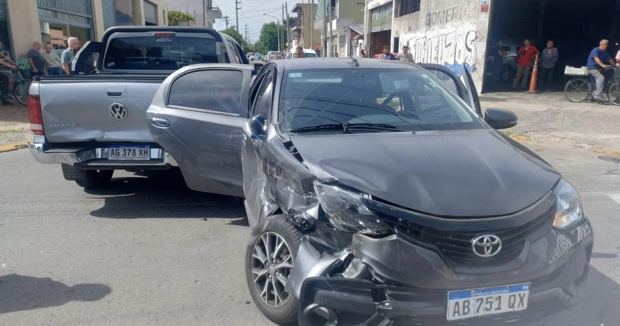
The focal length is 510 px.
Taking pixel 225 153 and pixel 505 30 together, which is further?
pixel 505 30

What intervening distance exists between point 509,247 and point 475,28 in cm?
1595

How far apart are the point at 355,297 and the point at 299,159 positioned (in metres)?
0.99

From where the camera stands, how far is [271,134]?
3.77m

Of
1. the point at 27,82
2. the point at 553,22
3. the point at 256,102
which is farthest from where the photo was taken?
the point at 553,22

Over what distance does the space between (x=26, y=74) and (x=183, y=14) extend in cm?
2966

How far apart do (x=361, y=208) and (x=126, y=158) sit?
354 cm

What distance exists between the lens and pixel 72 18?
19.8 meters

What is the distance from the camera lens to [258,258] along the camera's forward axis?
342 cm

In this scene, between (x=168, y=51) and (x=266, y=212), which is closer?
(x=266, y=212)

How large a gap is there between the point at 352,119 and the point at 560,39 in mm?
23330

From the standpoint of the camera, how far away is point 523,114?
13.1 meters

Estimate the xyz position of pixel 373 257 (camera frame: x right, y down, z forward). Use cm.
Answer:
(33, 49, 264)

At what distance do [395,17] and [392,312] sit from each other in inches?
1055

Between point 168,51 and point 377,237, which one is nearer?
point 377,237

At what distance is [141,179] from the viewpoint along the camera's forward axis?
7.30 m

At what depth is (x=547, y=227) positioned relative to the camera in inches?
112

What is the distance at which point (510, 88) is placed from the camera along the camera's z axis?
751 inches

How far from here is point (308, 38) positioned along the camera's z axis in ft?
246

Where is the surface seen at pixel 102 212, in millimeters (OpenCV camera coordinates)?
(-2350, 563, 5832)

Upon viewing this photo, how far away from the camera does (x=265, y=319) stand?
3490mm

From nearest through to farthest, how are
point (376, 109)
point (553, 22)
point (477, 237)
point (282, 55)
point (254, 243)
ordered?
point (477, 237) → point (254, 243) → point (376, 109) → point (553, 22) → point (282, 55)

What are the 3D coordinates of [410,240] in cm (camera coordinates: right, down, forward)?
(51, 40, 264)
